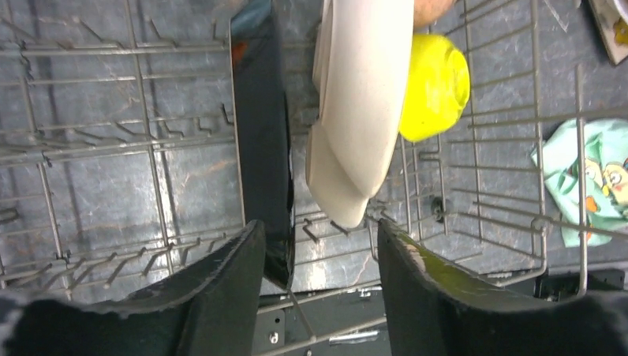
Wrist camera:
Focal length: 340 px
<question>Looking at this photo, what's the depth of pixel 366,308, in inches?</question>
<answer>Approximately 18 inches.</answer>
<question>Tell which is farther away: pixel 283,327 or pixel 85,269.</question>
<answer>It would be pixel 283,327.</answer>
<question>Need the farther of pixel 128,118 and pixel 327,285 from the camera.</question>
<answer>Pixel 327,285 is more distant.</answer>
